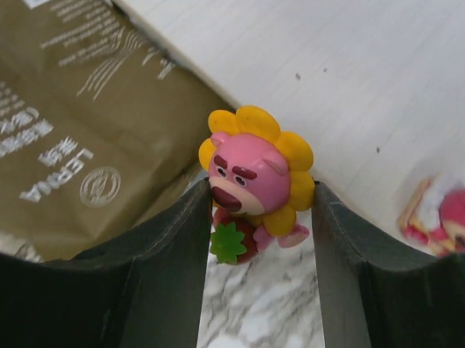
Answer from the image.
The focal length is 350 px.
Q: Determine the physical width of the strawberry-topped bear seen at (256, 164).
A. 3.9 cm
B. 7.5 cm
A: A
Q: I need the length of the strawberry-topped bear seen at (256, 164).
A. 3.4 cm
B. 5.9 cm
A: B
